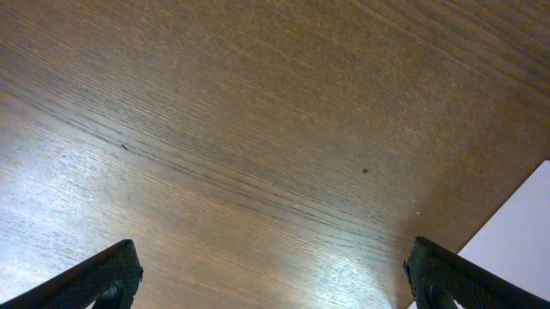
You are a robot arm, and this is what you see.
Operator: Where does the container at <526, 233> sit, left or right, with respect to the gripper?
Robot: Right
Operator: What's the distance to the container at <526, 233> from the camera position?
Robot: 8.9in
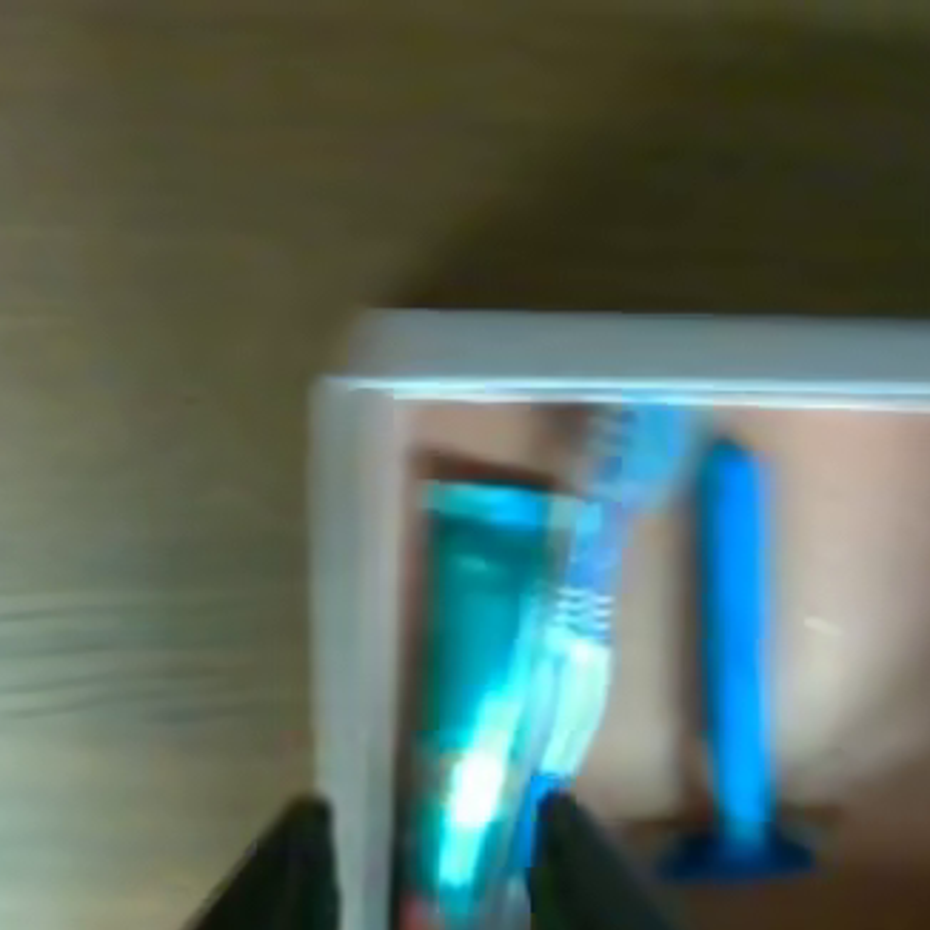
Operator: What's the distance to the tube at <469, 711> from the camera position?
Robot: 8.6in
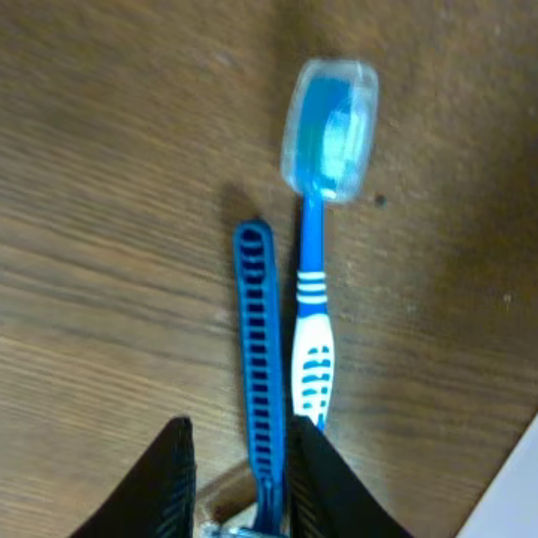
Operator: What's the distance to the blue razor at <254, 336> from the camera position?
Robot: 6.0in
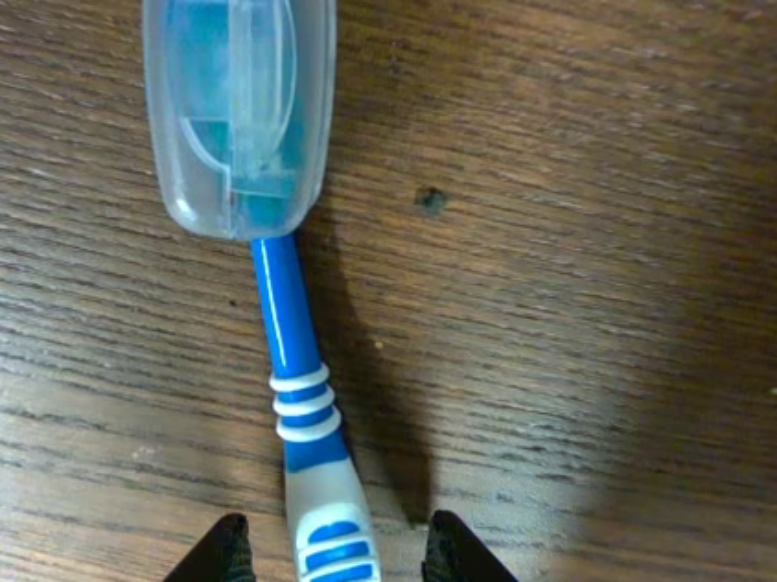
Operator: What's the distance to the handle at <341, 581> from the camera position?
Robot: 3.7in
